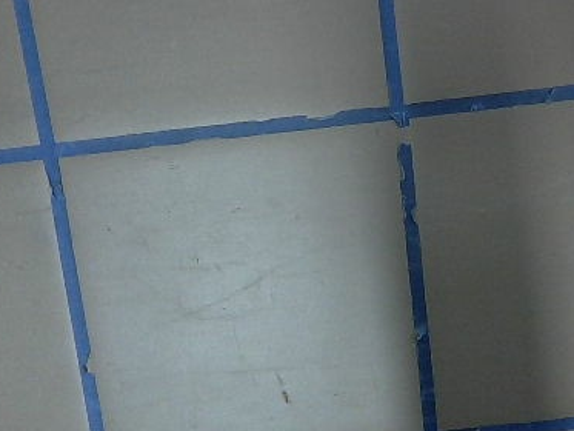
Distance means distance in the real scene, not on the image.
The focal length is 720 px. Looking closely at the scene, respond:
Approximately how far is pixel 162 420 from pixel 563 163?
1.112 feet

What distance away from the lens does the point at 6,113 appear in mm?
496

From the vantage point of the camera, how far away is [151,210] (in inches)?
19.81

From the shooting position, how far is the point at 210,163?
49.4cm

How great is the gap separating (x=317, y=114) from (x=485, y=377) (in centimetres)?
22.4

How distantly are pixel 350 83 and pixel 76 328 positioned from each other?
25.7 cm

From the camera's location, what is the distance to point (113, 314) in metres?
0.520

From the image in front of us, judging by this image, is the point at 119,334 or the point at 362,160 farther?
the point at 119,334

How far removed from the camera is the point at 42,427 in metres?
0.540

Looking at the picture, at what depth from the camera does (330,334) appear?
51.3cm

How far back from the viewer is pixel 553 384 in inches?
20.07

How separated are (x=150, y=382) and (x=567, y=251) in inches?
12.23

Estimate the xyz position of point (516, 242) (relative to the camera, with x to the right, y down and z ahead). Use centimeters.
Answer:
(16.0, 1.9, 49.1)

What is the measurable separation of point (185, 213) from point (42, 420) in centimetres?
18.7

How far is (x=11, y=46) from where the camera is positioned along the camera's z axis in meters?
0.487

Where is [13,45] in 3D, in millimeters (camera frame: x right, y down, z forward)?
(-177, -111, 486)

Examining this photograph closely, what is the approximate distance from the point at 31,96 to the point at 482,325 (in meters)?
0.345

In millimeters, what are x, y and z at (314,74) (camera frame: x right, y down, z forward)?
(19, -93, 477)

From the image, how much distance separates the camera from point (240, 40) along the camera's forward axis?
1.562ft

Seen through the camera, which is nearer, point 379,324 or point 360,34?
point 360,34

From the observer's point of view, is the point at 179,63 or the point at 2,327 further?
the point at 2,327
